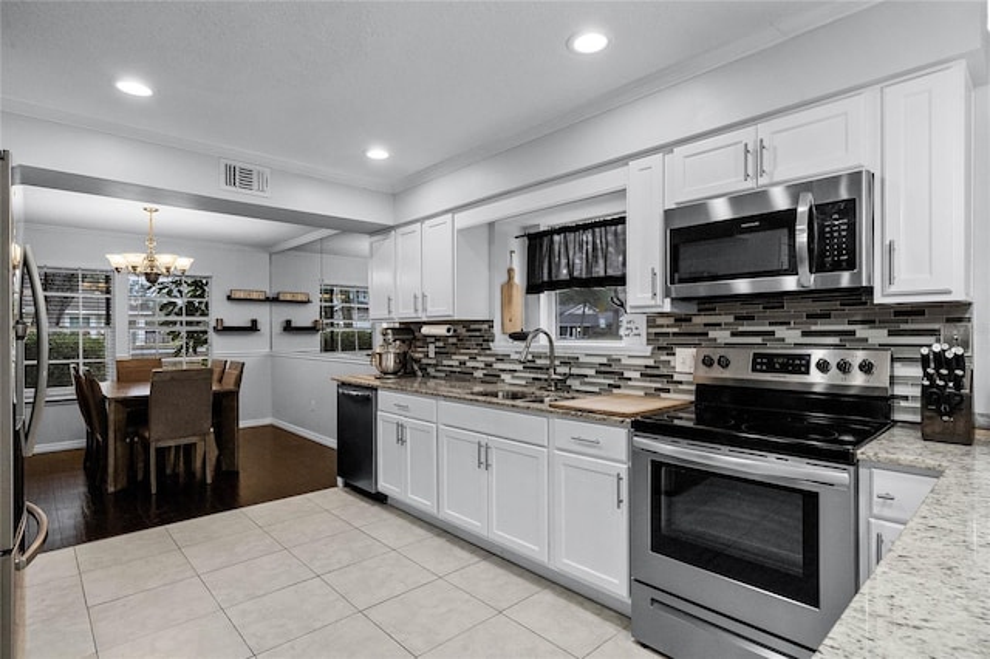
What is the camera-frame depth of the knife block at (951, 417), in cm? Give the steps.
Opposite edges: (966, 376), (966, 445)
Actual size parallel to the image plane ≈ 22.3 cm
Size in pixels = 445 − 376 = 69 px
Focal length ≈ 550 px
Distance from the camera = focal length × actual size / size in pixels = 550 × 22.3 / 69 = 177.8 cm
